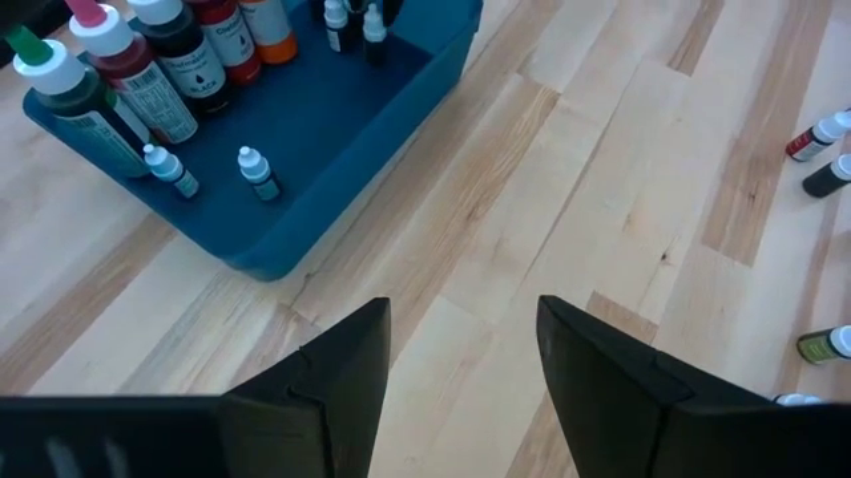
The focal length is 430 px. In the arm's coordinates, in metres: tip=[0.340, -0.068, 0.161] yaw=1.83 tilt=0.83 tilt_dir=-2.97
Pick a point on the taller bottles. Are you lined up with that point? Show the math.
Taller bottles: at (125, 67)
Where the gripper would land if it went straight down: (421, 403)
Offset right in the picture ~ -0.185 m
Offset up in the picture ~ 0.179 m
Picture right, in the arm's axes = (cos(yaw), sin(yaw)) = (cos(1.83), sin(1.83)) = (-0.256, 0.967)
Picture up, in the arm's axes = (-sin(yaw), cos(yaw)) = (-0.967, -0.256)
Move = offset right * picture right + offset up * picture up = -0.185 * (-0.256, 0.967) + 0.179 * (-0.967, -0.256) = (-0.126, -0.225) m
Target = tip + move = (0.340, -0.068) + (-0.126, -0.225) = (0.214, -0.293) m
Distance to move = sqrt((-0.126)**2 + (-0.225)**2) = 0.258 m
Lined up (within 0.02 m)? 0.258 >= 0.02, so no
